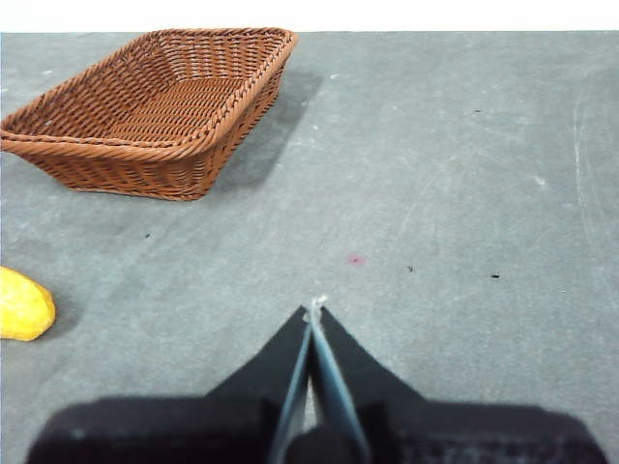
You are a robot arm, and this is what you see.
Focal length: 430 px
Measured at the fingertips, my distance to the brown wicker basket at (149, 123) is 15.6 inches.
